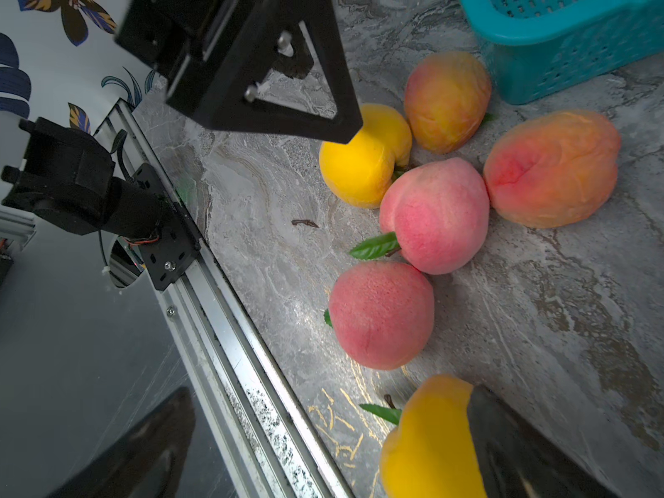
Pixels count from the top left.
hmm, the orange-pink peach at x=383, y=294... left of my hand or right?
Right

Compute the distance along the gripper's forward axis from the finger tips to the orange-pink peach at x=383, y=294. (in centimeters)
8.4 cm

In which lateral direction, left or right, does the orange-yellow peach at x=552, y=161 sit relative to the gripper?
Right

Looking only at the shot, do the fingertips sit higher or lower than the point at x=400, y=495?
Higher

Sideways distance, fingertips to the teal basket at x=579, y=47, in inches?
6.1 in to the right

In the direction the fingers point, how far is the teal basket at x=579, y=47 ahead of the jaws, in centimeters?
14.9 cm

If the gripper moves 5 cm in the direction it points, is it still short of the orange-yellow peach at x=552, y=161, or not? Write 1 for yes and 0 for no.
1

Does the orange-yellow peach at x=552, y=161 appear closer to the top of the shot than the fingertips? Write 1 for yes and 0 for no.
1

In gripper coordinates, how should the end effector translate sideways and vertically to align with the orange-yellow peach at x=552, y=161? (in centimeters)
12.5 cm to the right; 5.6 cm up

